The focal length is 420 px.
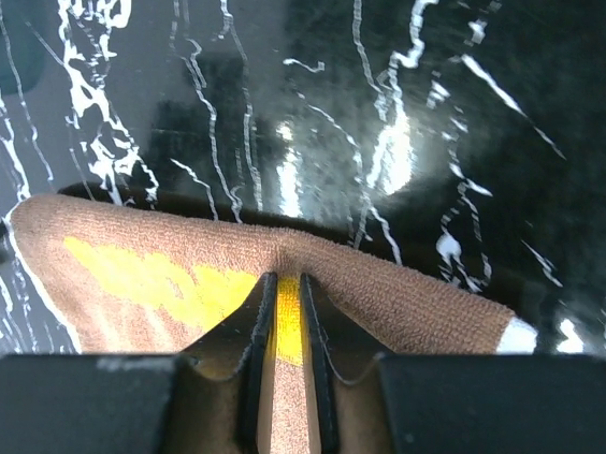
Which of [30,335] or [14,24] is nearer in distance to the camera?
[14,24]

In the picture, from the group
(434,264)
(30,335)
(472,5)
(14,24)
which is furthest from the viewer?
(30,335)

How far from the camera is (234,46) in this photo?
0.443 feet

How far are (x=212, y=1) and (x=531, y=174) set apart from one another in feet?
0.355

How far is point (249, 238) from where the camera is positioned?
151mm

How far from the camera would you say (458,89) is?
0.340 feet

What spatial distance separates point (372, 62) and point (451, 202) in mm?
43

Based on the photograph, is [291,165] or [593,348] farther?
[291,165]

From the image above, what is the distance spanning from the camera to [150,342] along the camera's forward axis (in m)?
0.219

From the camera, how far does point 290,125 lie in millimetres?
134

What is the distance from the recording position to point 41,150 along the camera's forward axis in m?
0.232

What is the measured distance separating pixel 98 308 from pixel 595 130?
23.9cm

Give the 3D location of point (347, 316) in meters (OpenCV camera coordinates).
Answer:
(0.011, 0.021, 0.100)

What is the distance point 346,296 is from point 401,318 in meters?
0.018

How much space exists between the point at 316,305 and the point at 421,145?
0.051m

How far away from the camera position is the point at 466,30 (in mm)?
98

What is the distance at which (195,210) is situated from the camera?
17.5 centimetres

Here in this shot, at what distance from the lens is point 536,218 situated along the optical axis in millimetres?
104

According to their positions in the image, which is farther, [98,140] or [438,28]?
[98,140]

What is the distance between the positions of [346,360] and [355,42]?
8.3 centimetres

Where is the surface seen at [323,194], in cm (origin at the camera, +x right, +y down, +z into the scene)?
(0.7, -1.0, 13.7)

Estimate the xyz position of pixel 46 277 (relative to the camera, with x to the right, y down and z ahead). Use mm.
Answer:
(-147, 29, 236)

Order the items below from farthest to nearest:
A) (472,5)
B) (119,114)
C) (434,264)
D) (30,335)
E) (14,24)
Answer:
(30,335) → (14,24) → (119,114) → (434,264) → (472,5)
